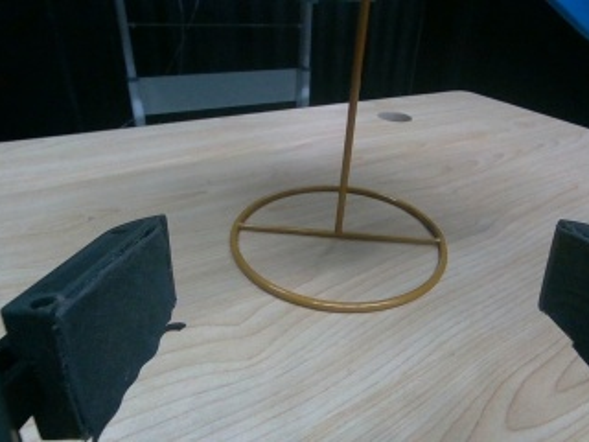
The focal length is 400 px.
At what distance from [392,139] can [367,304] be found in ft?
1.016

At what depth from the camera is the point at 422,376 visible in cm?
19.7

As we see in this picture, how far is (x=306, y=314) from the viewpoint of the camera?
235 mm

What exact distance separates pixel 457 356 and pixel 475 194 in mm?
210

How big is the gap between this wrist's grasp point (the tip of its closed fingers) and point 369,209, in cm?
23.3

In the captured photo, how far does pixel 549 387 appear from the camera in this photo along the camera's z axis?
191 millimetres

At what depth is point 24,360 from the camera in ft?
0.200

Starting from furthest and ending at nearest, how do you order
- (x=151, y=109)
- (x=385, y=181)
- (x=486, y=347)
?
(x=151, y=109) → (x=385, y=181) → (x=486, y=347)

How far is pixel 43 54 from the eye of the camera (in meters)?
1.383

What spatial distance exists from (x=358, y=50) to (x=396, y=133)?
0.960 ft

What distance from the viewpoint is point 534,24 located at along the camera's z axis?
1187mm

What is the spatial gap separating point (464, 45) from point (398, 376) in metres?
1.562

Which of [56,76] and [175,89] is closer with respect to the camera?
[56,76]

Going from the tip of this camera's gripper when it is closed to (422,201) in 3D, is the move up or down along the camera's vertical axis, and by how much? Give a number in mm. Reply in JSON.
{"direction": "up", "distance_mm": 25}

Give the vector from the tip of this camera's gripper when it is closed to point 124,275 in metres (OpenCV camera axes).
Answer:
(-0.048, 0.002, -0.038)

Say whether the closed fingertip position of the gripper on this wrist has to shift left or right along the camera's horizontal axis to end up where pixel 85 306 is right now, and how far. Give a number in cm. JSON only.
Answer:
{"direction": "left", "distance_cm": 4.9}

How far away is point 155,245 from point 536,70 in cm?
144.0

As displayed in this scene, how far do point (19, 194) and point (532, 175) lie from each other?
49.2 cm

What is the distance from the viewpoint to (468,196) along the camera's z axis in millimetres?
369

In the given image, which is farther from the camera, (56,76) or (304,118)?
(56,76)

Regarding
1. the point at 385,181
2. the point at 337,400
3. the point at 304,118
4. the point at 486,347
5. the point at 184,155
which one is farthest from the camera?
the point at 304,118

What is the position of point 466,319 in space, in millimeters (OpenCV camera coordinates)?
(102, 59, 231)

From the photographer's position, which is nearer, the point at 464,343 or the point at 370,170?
the point at 464,343

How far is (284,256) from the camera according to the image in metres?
0.280

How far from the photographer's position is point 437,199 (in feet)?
1.181

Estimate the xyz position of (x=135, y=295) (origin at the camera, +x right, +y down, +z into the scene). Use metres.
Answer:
(-0.030, 0.014, 0.078)

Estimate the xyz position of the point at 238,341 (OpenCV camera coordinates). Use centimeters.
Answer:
(-3.0, 6.5, 21.6)
